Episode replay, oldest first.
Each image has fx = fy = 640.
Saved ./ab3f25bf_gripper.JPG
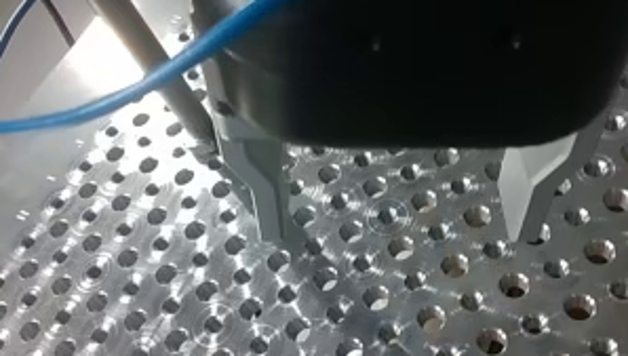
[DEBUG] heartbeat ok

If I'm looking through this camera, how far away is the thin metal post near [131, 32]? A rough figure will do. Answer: Somewhere near 222 mm.
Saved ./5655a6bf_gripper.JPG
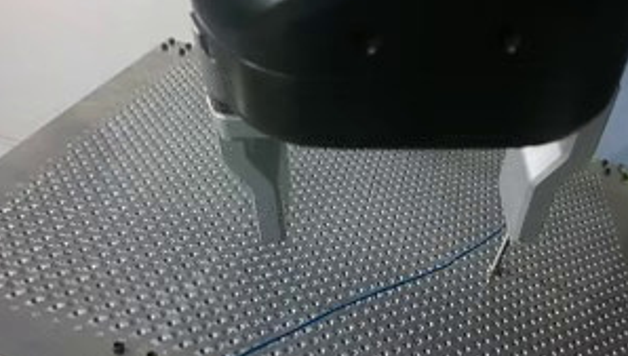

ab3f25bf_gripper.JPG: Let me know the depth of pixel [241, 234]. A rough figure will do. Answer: It's 242 mm away.
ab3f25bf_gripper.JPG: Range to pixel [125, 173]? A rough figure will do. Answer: Maybe 279 mm.
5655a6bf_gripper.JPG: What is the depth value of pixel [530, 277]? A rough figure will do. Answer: I'd estimate 756 mm.
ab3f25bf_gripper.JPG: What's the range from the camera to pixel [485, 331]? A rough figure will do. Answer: I'd estimate 194 mm.
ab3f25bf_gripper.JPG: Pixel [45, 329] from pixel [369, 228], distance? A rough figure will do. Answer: Roughly 129 mm in a straight line.
